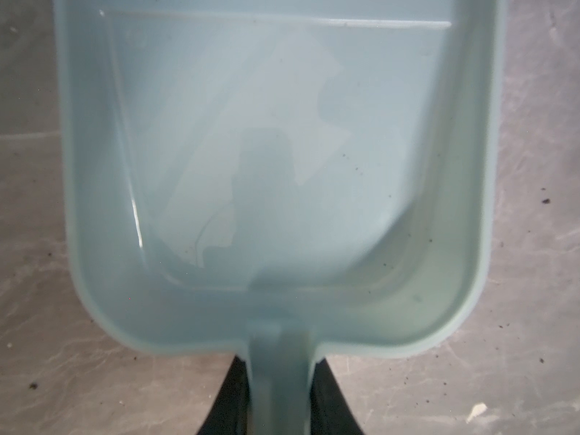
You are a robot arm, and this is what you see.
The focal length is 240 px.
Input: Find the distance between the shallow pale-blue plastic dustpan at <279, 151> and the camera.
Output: 9.1 centimeters.
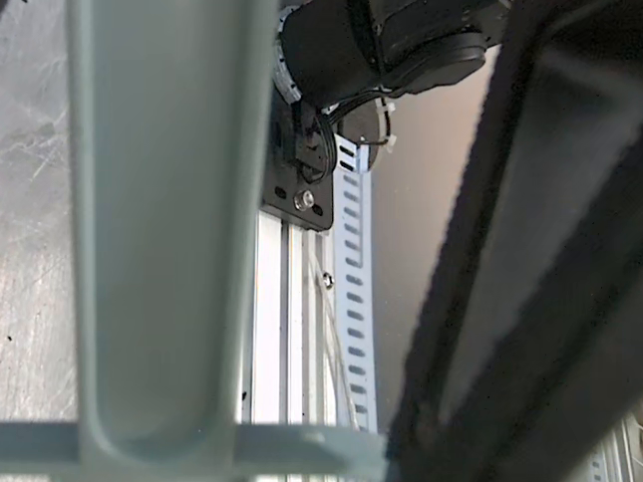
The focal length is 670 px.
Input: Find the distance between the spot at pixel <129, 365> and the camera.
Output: 7.4 centimeters.
